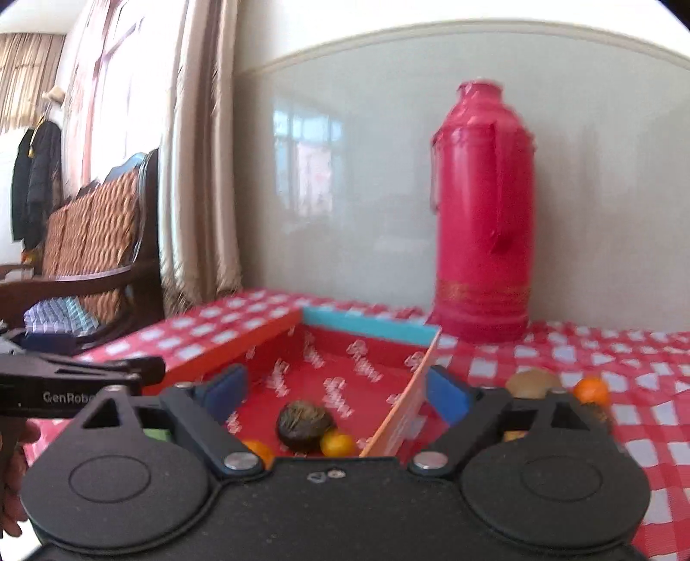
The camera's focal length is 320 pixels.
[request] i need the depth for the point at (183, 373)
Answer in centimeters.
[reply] about 23.4 cm
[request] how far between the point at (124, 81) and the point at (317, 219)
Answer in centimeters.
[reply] about 151.3 cm
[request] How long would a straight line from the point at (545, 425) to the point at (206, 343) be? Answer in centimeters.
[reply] about 42.2 cm
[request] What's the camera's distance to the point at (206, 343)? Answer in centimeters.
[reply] about 41.4 cm
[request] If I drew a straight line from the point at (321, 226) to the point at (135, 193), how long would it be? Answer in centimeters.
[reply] about 55.6 cm
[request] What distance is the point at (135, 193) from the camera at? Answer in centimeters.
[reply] about 73.5 cm
